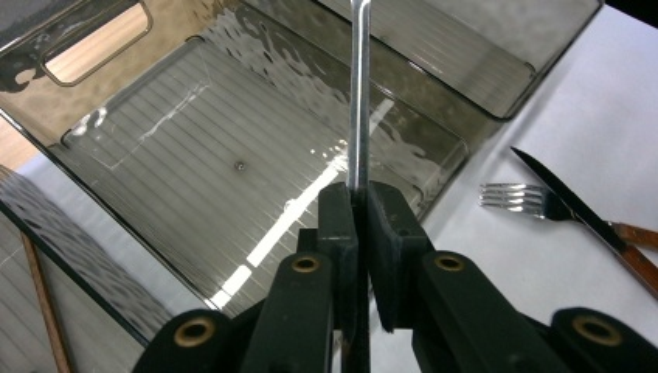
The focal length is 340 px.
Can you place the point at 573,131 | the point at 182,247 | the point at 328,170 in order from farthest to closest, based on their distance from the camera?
the point at 573,131
the point at 328,170
the point at 182,247

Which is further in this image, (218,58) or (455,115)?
(218,58)

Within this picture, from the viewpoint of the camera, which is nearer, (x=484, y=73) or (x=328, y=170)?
(x=328, y=170)

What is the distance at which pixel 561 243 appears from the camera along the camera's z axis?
9.98 inches

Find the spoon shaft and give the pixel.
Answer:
(357, 94)

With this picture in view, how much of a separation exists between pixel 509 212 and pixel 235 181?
0.703ft

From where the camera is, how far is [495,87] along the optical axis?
306mm

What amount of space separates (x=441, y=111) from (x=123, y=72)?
0.845 feet

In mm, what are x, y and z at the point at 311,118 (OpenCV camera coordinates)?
(-15, -57, 283)

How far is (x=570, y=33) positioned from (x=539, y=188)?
0.409 feet

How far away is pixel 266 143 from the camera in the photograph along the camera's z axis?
0.27 metres

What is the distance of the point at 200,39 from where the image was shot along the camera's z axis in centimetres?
30.9

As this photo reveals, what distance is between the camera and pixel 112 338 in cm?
21.3

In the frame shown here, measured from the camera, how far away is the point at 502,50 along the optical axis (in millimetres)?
323

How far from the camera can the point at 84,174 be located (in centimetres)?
25.6

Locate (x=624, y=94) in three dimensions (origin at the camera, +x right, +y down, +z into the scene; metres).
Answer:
(0.275, -0.086, 0.311)

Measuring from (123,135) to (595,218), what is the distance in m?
0.37

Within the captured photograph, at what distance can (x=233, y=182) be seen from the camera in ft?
0.85
